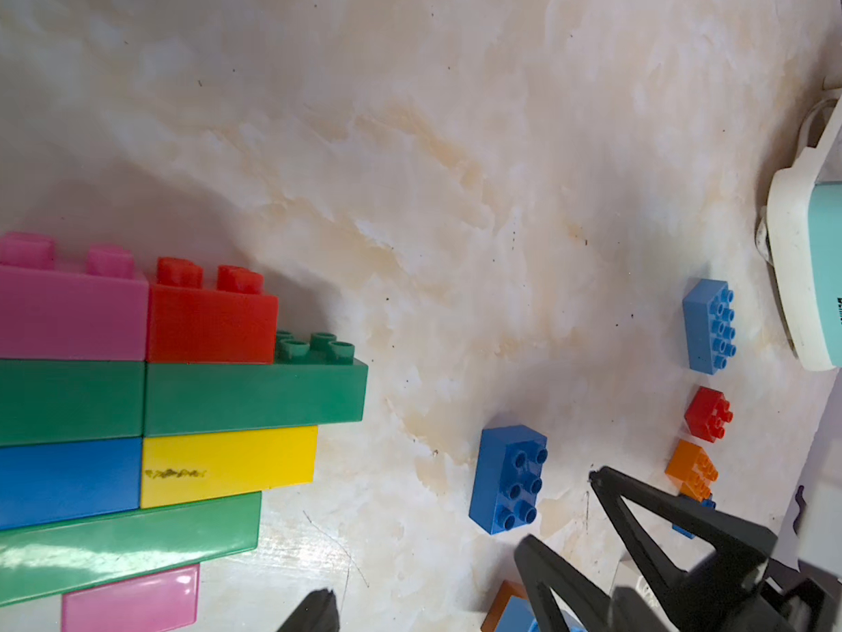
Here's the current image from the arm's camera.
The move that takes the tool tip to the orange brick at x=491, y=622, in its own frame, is 2 centimeters right, 16 centimeters down and 11 centimeters forward.
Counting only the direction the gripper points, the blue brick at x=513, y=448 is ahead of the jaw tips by 13 centimeters.
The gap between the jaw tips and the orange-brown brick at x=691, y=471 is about 34 centimeters.
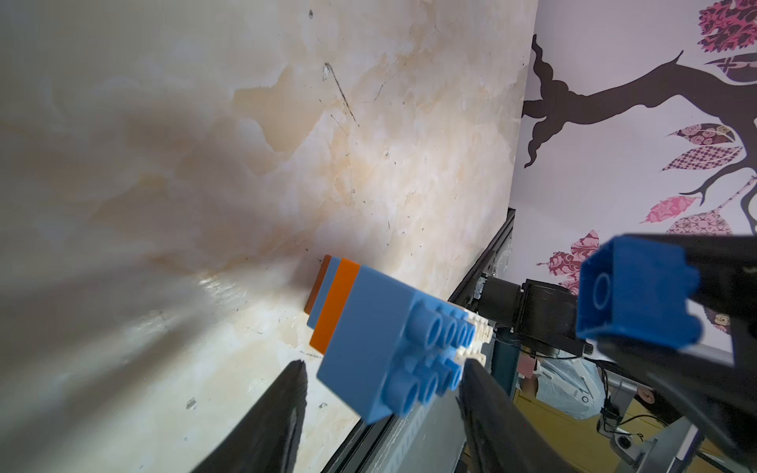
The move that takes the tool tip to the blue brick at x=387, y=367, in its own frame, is 0 centimeters right, 3 centimeters up and 2 centimeters back.
